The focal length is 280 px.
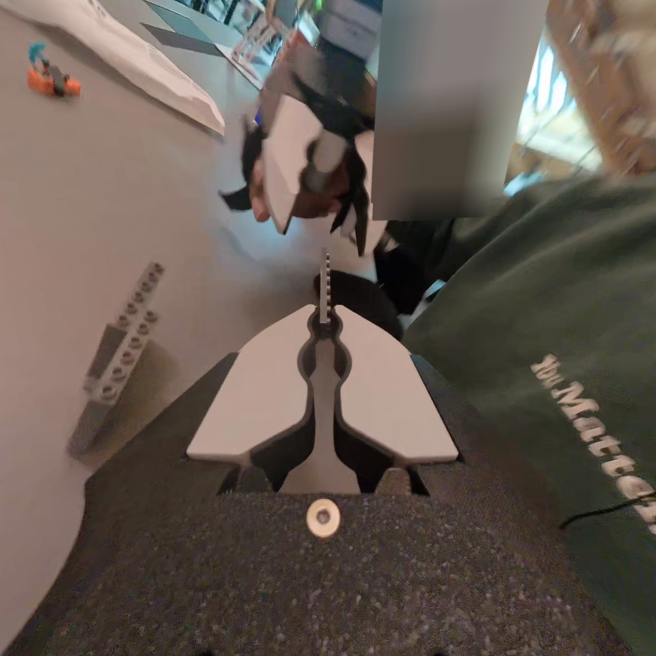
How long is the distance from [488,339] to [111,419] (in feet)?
0.994

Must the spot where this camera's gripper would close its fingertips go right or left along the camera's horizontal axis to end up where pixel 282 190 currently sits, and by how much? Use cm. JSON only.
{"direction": "left", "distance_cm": 2.5}

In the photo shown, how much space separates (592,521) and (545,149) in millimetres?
6993

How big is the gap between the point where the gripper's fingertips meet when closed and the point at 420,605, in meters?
0.116

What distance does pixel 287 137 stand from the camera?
16.4cm

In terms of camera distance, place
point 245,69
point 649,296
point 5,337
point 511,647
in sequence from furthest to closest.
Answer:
1. point 245,69
2. point 649,296
3. point 5,337
4. point 511,647

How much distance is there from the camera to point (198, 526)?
0.156 ft

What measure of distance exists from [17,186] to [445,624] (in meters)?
0.304

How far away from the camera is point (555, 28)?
11.504ft

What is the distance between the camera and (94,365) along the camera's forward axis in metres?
0.137

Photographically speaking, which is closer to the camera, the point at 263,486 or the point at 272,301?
the point at 263,486

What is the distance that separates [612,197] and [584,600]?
379mm

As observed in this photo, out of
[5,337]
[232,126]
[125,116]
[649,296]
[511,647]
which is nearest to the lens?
[511,647]

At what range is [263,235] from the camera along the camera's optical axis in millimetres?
365

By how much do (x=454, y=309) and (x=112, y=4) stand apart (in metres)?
0.783

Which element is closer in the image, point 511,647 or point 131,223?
point 511,647

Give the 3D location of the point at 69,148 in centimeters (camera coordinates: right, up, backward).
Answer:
(-21.9, 15.1, -23.3)

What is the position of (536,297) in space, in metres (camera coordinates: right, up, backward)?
(0.199, 0.029, -0.263)

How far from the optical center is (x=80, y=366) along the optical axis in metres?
0.153

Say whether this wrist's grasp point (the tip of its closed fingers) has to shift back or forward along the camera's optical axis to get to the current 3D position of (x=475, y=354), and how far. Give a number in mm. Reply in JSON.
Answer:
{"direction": "forward", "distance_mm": 130}

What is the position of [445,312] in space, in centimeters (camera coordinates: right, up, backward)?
(14.6, 2.0, -34.2)

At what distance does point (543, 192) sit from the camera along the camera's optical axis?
0.338 m

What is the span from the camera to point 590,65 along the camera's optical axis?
366.0 cm

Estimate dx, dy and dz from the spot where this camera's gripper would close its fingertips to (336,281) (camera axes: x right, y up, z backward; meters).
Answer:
(0.013, 0.057, -0.249)

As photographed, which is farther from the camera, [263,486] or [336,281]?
[336,281]

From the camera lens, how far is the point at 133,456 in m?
0.061

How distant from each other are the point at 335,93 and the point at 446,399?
0.209m
